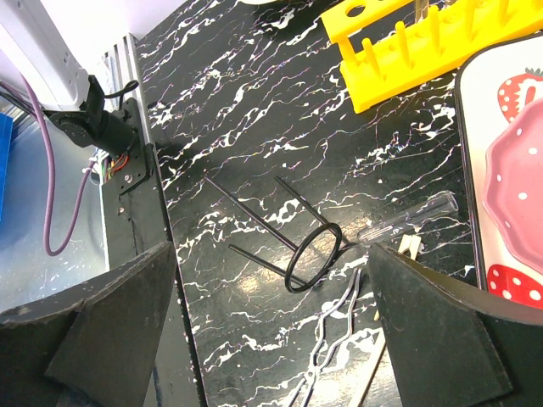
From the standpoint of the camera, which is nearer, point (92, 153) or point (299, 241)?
point (299, 241)

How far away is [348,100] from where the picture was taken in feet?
1.382

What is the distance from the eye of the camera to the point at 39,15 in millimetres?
364

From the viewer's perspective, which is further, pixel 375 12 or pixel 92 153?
pixel 92 153

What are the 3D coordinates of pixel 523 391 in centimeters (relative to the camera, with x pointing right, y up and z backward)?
(4.5, -3.4, -6.0)

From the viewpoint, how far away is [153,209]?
52.0 cm

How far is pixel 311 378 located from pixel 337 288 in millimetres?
94

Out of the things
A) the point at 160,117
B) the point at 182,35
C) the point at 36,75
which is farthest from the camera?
the point at 182,35

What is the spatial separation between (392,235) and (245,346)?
20.7cm

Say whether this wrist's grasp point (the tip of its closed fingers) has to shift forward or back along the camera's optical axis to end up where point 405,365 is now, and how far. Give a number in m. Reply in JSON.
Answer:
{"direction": "back", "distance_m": 0.043}

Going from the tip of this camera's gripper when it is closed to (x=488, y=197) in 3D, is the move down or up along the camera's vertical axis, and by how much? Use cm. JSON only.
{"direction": "up", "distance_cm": 2.8}

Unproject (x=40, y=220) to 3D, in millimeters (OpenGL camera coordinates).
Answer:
(-474, -28, -664)

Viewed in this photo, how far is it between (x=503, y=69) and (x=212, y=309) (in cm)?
42.3

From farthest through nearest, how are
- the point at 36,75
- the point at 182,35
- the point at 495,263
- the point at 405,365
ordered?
1. the point at 182,35
2. the point at 36,75
3. the point at 495,263
4. the point at 405,365

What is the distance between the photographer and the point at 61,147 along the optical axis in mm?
717

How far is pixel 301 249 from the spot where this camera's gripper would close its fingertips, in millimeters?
156

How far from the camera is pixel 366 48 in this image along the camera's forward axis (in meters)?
0.351

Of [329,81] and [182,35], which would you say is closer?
[329,81]

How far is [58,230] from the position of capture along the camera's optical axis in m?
0.622

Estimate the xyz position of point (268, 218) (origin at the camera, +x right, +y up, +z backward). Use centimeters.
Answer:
(-0.8, -1.4, -42.1)

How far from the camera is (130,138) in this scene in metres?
0.575

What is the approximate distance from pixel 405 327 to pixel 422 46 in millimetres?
375

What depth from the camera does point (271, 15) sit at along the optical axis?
539 millimetres

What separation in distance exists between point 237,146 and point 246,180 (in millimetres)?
60

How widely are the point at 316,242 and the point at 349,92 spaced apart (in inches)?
7.68

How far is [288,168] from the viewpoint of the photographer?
0.432 metres

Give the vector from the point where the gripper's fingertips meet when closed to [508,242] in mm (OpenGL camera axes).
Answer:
(197, -11, -125)
